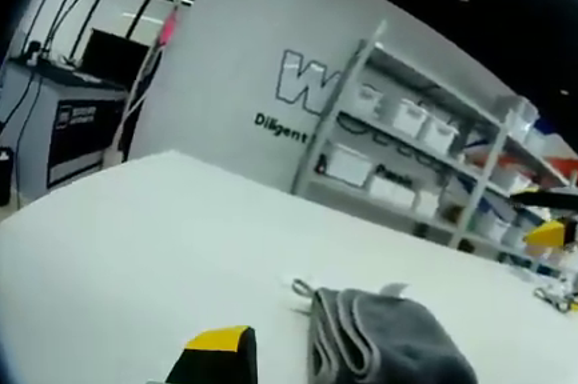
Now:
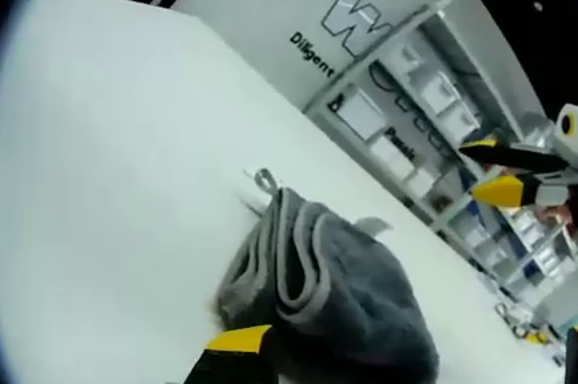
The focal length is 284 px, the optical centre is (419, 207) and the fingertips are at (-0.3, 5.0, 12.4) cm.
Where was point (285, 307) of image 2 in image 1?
[357, 375]
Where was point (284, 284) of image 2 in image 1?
[351, 361]
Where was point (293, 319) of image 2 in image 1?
[364, 381]
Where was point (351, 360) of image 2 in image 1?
out of view
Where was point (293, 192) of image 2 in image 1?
[326, 290]
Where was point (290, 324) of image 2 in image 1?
out of view
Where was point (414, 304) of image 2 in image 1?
[446, 338]
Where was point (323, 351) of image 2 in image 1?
out of view
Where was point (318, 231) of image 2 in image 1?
[357, 314]
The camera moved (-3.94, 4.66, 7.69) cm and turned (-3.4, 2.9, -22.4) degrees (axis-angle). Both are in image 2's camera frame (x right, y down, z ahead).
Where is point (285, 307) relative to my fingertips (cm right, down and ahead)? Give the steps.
Match in image 1: (357, 375)
Lens distortion: too large to triangulate
Depth ≈ 15.6 cm
Right of the camera ≈ -8.3 cm
Down from the camera ≈ 6.3 cm
Offset = (right, down, depth) − fingertips = (-8.3, 6.3, 15.6) − (-0.3, 5.0, 12.4) = (-8.0, 1.3, 3.2) cm
Between the fingers? no
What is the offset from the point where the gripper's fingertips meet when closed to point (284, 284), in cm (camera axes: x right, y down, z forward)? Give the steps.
Match in image 1: (351, 361)
Lens distortion: too large to triangulate
Depth ≈ 16.9 cm
Right of the camera ≈ -8.9 cm
Down from the camera ≈ 5.2 cm
Offset = (right, down, depth) − fingertips = (-8.9, 5.2, 16.9) − (-0.3, 5.0, 12.4) = (-8.6, 0.2, 4.5) cm
Between the fingers? no
